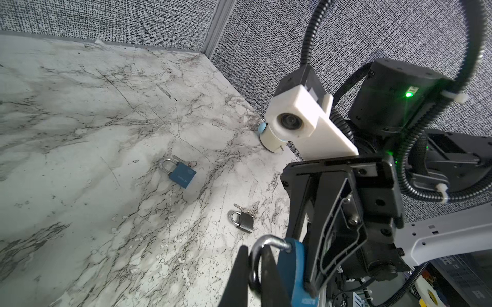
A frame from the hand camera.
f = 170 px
To be placed on the blue lock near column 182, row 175, does the black padlock have to go down or up in the frame?
=> up
Horizontally in the frame, is the blue lock to the right or left of the hand?
=> left
Would the gripper be described as being to the right of the black padlock?
=> yes
